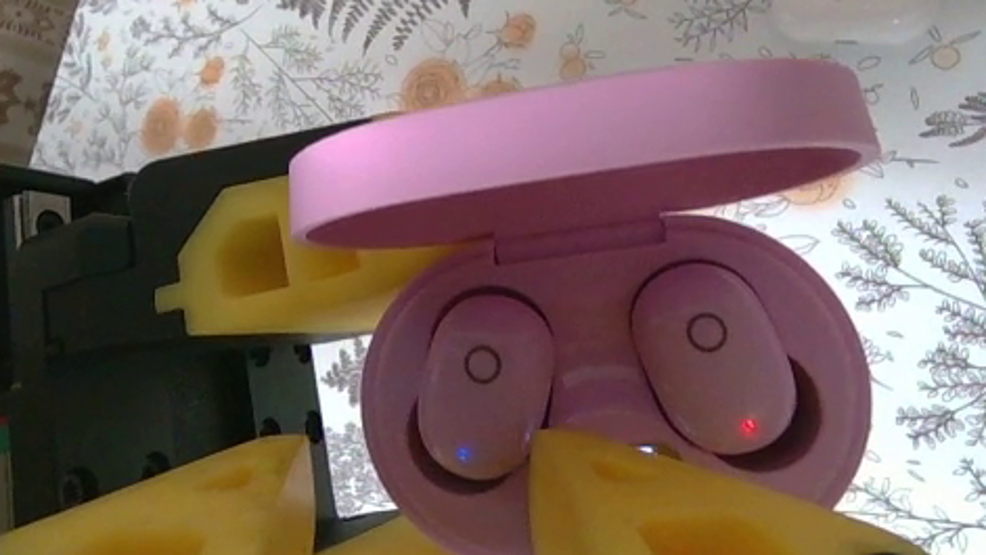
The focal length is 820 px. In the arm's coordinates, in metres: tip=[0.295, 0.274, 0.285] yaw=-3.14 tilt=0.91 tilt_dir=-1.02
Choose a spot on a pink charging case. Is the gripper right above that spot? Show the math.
Pink charging case: pixel (574, 348)
Going straight down, the gripper lands at: (440, 468)
Error right in the picture ≈ 0.015 m
Error up in the picture ≈ 0.014 m
Picture right, in the arm's axes = (cos(yaw), sin(yaw)) = (cos(-3.14), sin(-3.14)) = (-1.000, -0.002)
Picture up, in the arm's axes = (-sin(yaw), cos(yaw)) = (0.002, -1.000)
Move = error right × picture right + error up × picture up = 0.015 × (-1.000, -0.002) + 0.014 × (0.002, -1.000) = (-0.015, -0.014) m
Goal = tip + move = (0.295, 0.274) + (-0.015, -0.014) = (0.280, 0.260) m
Length of the move = √((-0.015)² + (-0.014)²) = 0.021 m
Lined up (within 0.02 m)? 0.021 ≥ 0.02, so no
